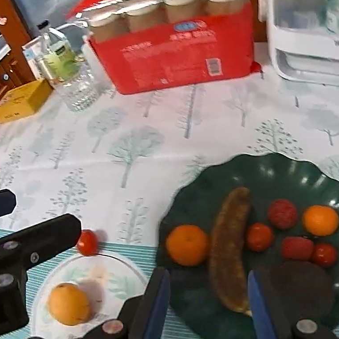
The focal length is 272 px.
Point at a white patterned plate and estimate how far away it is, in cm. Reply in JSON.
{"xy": [127, 272], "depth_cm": 32.0}
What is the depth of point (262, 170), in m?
0.339
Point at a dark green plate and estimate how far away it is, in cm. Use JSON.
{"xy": [296, 174], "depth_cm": 32.7}
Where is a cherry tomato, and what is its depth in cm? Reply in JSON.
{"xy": [87, 242], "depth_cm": 32.3}
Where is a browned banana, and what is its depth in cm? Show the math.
Location: (230, 249)
Edges: (209, 250), (243, 251)
Span in the image = sqrt((243 - 209)^2 + (251 - 250)^2) = 34 px
Physical span: about 3.5 cm
Distance = focal length * physical span / span in the image = 272 * 3.5 / 34 = 28.0 cm
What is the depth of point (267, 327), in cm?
8.3
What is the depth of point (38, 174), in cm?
44.4
